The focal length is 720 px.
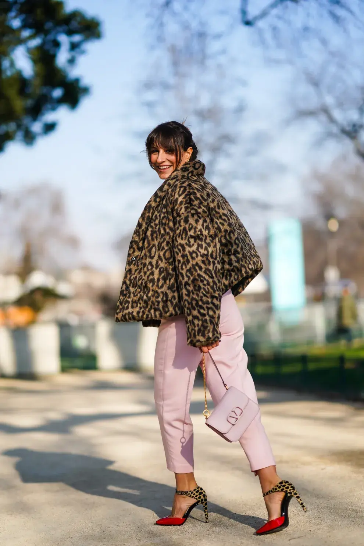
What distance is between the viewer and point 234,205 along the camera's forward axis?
2380 centimetres

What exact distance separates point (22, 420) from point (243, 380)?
467 centimetres

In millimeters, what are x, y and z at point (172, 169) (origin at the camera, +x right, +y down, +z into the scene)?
(-49, -519, 3580)

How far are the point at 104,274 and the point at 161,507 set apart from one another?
54.3m

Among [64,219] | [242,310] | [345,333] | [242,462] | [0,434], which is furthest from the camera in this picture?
[64,219]

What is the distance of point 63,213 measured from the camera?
148ft

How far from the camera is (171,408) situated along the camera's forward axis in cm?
338

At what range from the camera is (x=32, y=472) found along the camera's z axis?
15.9ft

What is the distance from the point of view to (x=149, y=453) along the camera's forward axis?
538cm

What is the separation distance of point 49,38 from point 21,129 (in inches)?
75.8

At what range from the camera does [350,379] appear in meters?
9.23

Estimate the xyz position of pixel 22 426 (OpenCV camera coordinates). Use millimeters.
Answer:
(-1579, 1515, 7070)

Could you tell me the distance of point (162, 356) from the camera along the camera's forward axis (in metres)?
3.40

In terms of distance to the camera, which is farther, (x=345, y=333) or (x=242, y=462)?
(x=345, y=333)

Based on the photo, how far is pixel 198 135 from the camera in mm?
21969

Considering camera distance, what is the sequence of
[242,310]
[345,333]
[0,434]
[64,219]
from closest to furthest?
[0,434]
[345,333]
[242,310]
[64,219]

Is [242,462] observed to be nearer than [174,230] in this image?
No

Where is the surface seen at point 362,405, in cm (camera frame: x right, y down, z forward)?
(196, 143, 774)

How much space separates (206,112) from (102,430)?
16193 millimetres

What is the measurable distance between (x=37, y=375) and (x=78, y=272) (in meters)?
48.3

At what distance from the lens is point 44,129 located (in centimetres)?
1514

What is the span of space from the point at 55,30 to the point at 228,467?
11.8 metres
